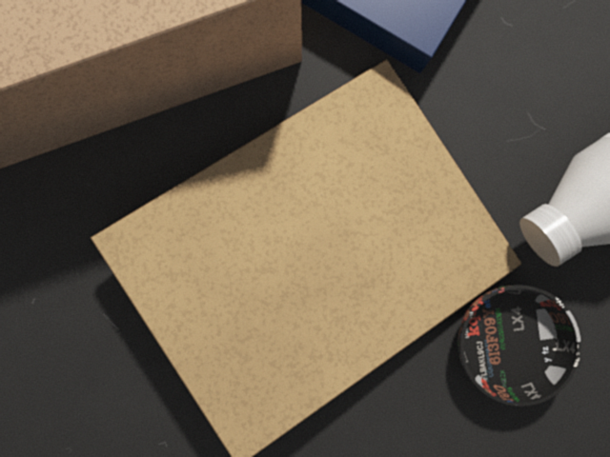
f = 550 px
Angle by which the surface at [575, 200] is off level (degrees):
47 degrees
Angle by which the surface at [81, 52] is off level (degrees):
0 degrees
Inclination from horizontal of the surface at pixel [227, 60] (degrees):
90 degrees
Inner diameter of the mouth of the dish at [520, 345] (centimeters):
6 cm
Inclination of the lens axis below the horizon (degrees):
89 degrees
